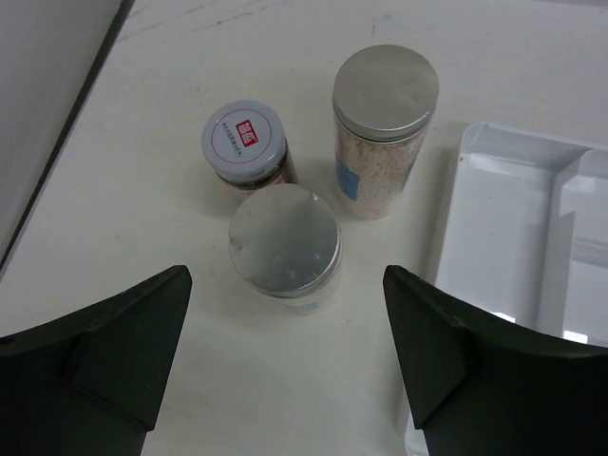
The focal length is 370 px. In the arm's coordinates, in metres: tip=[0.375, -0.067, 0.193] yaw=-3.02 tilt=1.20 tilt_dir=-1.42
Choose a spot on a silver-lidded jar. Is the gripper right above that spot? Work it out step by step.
Silver-lidded jar: pixel (284, 242)
Spot straight below the gripper: (291, 287)
Offset right in the image ≈ -0.003 m
Offset up in the image ≈ 0.023 m
Image right, in the arm's axes = (cos(yaw), sin(yaw)) = (cos(-3.02), sin(-3.02)) = (-0.993, -0.121)
Image up, in the arm's axes = (-sin(yaw), cos(yaw)) = (0.121, -0.993)
Move = offset right × image right + offset up × image up = -0.003 × (-0.993, -0.121) + 0.023 × (0.121, -0.993) = (0.006, -0.022) m
New position = tip + move = (0.375, -0.067) + (0.006, -0.022) = (0.381, -0.089) m
Distance to move = √(0.006² + (-0.022)²) = 0.023 m
Lined up (within 0.02 m)? 0.023 ≥ 0.02, so no
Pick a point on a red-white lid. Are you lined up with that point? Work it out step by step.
Red-white lid: pixel (244, 144)
Spot straight below the gripper: (291, 287)
Offset right in the image ≈ -0.040 m
Offset up in the image ≈ 0.114 m
Image right, in the arm's axes = (cos(yaw), sin(yaw)) = (cos(-3.02), sin(-3.02)) = (-0.993, -0.121)
Image up, in the arm's axes = (-sin(yaw), cos(yaw)) = (0.121, -0.993)
Move = offset right × image right + offset up × image up = -0.040 × (-0.993, -0.121) + 0.114 × (0.121, -0.993) = (0.054, -0.108) m
New position = tip + move = (0.375, -0.067) + (0.054, -0.108) = (0.429, -0.175) m
Distance to move = √(0.054² + (-0.108)²) = 0.121 m
Lined up (within 0.02 m)? 0.121 ≥ 0.02, so no
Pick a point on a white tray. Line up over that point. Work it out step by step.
White tray: pixel (503, 218)
Spot straight below the gripper: (291, 287)
Offset right in the image ≈ 0.173 m
Offset up in the image ≈ 0.084 m
Image right, in the arm's axes = (cos(yaw), sin(yaw)) = (cos(-3.02), sin(-3.02)) = (-0.993, -0.121)
Image up, in the arm's axes = (-sin(yaw), cos(yaw)) = (0.121, -0.993)
Move = offset right × image right + offset up × image up = 0.173 × (-0.993, -0.121) + 0.084 × (0.121, -0.993) = (-0.162, -0.104) m
New position = tip + move = (0.375, -0.067) + (-0.162, -0.104) = (0.213, -0.171) m
Distance to move = √((-0.162)² + (-0.104)²) = 0.193 m
Lined up before the move (within 0.02 m)? 0.193 ≥ 0.02, so no
